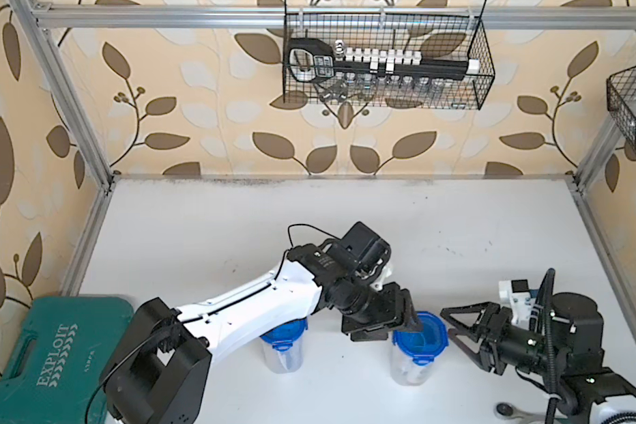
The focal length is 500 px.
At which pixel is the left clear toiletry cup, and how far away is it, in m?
(282, 361), 0.876 m
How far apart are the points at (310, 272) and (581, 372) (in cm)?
38.1
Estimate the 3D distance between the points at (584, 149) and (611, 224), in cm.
18.7
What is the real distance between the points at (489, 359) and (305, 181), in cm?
64.5
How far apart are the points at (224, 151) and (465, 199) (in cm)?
58.3
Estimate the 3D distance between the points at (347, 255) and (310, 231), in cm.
15.1
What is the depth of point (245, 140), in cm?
117.8
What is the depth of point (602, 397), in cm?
59.5
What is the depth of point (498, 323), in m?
0.73
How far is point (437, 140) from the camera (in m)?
1.17
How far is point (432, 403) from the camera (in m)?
0.88
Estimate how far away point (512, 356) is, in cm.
72.4
